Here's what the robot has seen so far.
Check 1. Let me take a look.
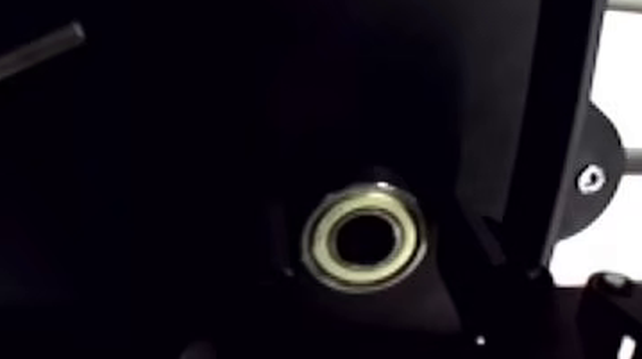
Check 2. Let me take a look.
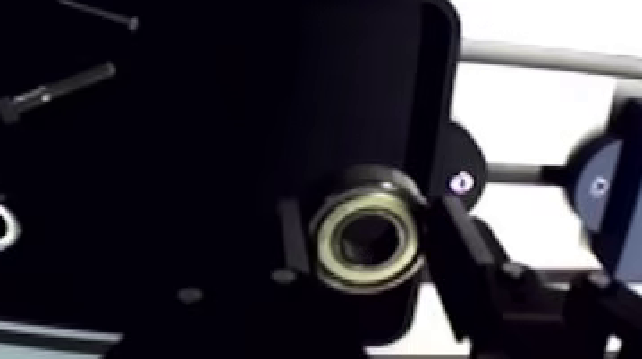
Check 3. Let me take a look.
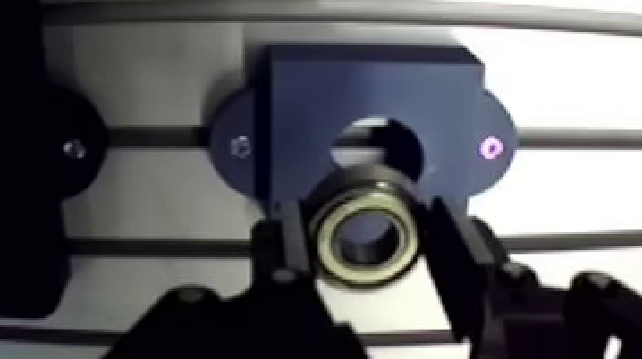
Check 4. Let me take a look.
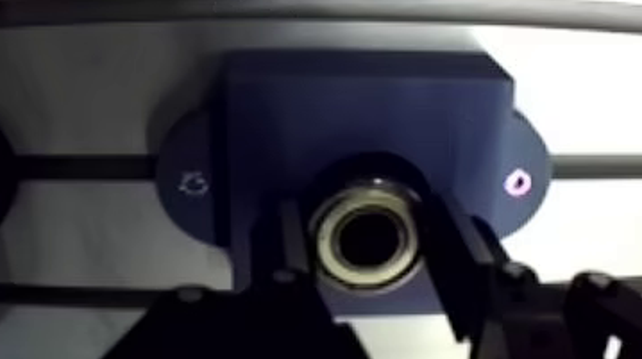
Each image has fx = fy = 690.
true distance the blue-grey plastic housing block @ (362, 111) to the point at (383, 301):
6.0 cm
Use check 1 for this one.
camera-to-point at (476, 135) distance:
17.5 cm
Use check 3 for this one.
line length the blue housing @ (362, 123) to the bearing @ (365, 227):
8.1 cm
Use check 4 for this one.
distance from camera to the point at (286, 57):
18.1 cm
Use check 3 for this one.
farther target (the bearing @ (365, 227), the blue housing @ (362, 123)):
The blue housing
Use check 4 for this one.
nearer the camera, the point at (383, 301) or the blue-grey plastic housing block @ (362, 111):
The blue-grey plastic housing block @ (362, 111)
